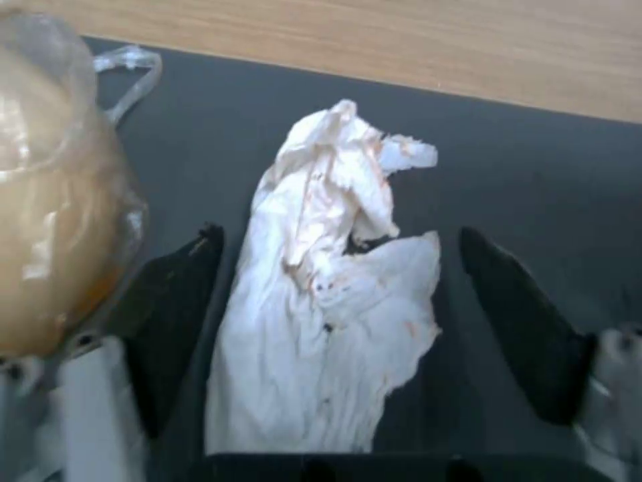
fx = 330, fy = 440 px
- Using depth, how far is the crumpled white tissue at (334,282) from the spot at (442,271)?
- Around 58 mm.
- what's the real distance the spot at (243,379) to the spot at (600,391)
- Around 87 mm, point to point.
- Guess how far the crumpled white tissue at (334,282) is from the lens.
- 106 mm from the camera.
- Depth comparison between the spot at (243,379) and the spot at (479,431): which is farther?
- The spot at (479,431) sits farther back.
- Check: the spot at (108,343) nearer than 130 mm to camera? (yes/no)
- Yes
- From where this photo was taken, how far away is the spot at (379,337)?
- The depth is 100 mm.
